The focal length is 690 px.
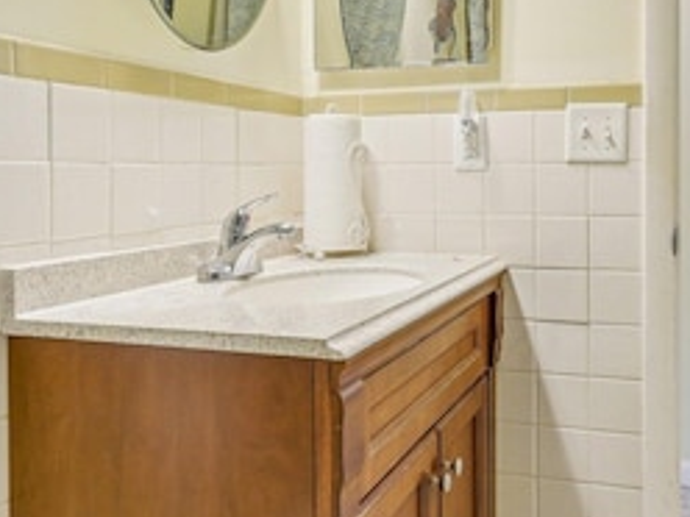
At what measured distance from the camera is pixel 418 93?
1.46m

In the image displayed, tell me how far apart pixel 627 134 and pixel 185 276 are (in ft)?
2.77

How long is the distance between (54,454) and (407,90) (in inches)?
36.0

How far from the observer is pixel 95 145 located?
1.09 m

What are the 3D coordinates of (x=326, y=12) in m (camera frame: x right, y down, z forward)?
(-0.03, -0.56, 1.53)

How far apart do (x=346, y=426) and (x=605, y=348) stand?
2.41ft

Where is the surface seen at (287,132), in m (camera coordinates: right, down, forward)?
(-0.11, -0.29, 1.55)

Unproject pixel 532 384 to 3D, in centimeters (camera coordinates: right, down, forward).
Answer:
(39, 25, 140)

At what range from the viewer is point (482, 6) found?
4.46 feet

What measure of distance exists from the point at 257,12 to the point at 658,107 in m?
0.82

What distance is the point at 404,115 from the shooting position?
4.84ft

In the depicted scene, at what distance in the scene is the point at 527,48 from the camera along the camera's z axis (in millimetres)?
1342

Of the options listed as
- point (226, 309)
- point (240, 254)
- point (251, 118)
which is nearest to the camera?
point (226, 309)

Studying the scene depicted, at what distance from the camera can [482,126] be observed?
1392 mm

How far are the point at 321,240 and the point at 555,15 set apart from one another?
662mm

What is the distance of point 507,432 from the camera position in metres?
1.43

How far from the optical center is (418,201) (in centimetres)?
148

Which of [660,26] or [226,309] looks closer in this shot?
[226,309]

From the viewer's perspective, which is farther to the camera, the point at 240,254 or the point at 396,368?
the point at 240,254

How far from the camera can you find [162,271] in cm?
119

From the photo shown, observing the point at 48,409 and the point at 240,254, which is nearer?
the point at 48,409

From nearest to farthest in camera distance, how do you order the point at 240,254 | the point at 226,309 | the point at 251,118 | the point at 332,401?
1. the point at 332,401
2. the point at 226,309
3. the point at 240,254
4. the point at 251,118

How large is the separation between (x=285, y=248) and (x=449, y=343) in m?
0.53
